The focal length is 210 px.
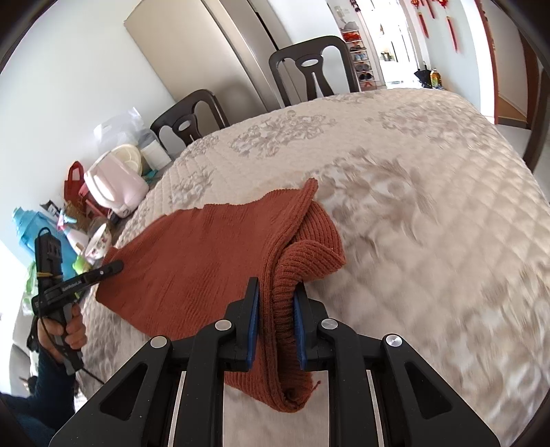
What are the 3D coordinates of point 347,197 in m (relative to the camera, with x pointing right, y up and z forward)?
(0.079, 0.036, 0.216)

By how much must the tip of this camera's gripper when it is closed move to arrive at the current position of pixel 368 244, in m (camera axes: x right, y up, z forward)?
(0.081, 0.025, 0.042)

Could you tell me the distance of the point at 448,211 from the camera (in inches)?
5.82

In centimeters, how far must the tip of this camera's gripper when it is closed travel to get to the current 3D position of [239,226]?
10.3

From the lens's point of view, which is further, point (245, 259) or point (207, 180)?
point (207, 180)

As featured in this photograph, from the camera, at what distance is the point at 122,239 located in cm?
44.4

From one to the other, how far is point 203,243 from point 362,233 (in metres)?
0.164

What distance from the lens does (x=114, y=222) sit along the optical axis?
0.566m

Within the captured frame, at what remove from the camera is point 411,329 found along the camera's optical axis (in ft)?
0.367

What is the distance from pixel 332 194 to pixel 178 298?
19.7 cm

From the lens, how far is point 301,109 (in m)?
0.449

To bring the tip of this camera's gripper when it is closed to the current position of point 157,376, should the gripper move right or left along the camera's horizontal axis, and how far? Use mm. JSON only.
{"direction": "left", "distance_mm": 38}

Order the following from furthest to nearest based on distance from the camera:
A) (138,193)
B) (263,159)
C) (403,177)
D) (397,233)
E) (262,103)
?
(262,103)
(138,193)
(263,159)
(403,177)
(397,233)

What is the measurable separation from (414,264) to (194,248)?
0.220 metres

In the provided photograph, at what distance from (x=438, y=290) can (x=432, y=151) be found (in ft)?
0.602

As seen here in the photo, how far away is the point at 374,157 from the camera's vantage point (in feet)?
0.772

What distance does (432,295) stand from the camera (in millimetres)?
118

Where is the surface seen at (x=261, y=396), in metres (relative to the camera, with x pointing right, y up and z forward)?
(-0.007, -0.090, 0.089)

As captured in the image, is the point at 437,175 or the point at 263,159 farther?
the point at 263,159

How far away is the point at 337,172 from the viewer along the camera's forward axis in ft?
0.814

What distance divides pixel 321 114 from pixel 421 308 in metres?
0.401

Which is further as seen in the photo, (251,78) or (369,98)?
(251,78)

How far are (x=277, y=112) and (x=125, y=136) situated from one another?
26.65 inches

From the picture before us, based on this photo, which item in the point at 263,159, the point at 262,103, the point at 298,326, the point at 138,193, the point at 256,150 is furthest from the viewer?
the point at 262,103

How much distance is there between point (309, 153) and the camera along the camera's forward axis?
30.2cm

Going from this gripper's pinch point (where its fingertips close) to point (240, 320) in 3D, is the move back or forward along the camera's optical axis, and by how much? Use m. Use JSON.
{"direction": "back", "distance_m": 0.049}

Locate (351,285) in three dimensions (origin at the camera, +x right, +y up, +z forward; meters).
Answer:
(0.062, -0.043, 0.156)
